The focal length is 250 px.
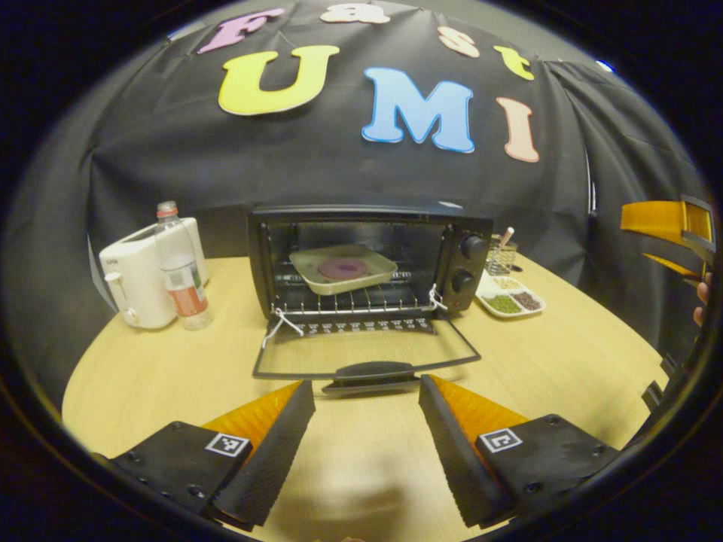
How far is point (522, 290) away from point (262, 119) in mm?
805

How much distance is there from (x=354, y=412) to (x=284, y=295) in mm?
235

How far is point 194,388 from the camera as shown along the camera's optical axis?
0.751 ft

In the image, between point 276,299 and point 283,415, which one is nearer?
point 283,415

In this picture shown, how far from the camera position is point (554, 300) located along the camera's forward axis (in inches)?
17.57

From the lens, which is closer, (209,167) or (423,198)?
(209,167)

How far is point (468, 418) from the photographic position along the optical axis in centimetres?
8.3

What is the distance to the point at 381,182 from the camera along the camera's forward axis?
2.022 ft

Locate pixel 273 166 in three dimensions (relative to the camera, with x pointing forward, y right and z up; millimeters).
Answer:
(544, -228, 309)

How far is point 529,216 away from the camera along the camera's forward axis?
742 mm

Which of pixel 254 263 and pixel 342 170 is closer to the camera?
pixel 254 263

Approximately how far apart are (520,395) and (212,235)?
30.98 inches

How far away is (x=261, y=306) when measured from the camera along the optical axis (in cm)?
35.3

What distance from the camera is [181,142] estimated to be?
43.5cm

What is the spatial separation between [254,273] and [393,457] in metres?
0.317

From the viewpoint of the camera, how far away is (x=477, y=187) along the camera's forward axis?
66.7 cm

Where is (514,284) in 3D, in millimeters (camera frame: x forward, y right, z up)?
(499, 371, -36)
